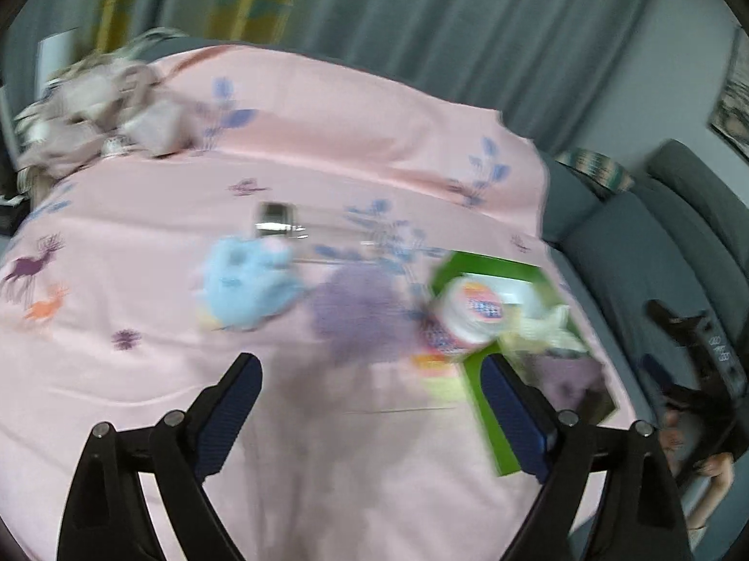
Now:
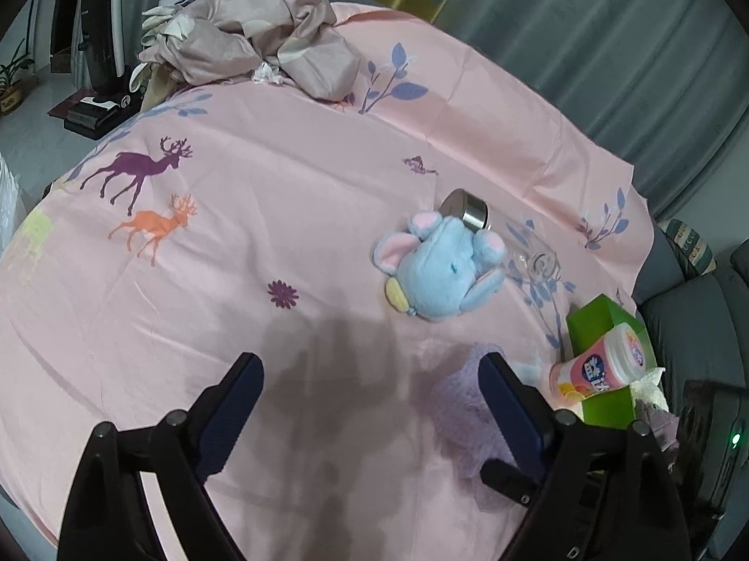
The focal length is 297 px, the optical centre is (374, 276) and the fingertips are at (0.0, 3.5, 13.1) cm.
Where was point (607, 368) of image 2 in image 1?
[448, 331]
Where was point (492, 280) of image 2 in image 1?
[280, 281]
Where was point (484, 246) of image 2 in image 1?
[260, 252]
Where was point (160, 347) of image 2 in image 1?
[59, 397]
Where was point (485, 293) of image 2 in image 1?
[280, 293]
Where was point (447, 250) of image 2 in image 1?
[218, 268]
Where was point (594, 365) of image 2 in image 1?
[431, 332]
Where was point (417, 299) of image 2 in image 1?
[215, 315]
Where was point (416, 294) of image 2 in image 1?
[211, 311]
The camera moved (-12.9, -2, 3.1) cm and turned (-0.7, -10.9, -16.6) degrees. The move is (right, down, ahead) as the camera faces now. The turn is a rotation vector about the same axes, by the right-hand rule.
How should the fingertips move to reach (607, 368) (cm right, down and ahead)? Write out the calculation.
In image 1: (448, 331)
Lens distortion: too large to triangulate
Estimated depth ~ 21.1 cm
Right of the camera ~ 22.5 cm
Down from the camera ~ 8.9 cm
From the fingertips = (right, down, depth) - fingertips = (22.5, 8.9, 21.1) - (0.0, 3.5, 13.1) = (22.5, 5.4, 8.0) cm
Would the fingertips close on that exact spot? no
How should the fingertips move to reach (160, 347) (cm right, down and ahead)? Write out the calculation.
In image 1: (59, 397)
Lens distortion: noticeable, but triangulation still works here
With the camera's turn undone = (59, 397) rotated by (0.7, 10.9, 16.6) degrees = (144, 302)
Parallax in y = 302 - 347 = -45 px
Pixels from centre = 302 - 276 = 26 px
Depth = (focal length * move down - pixels from centre * move ahead) / parallax = (297 * (-2) - 26 * 3.1) / (-45) = (-594 - 80.6) / (-45) = -674.6 / (-45) = 15.0 cm
Right of the camera ~ -13.8 cm
Down from the camera ~ 4.6 cm
From the fingertips = (right, down, depth) - fingertips = (-13.8, 4.6, 15.0) - (0.0, 3.5, 13.1) = (-13.8, 1.1, 1.9) cm
Would the fingertips close on that exact spot? no
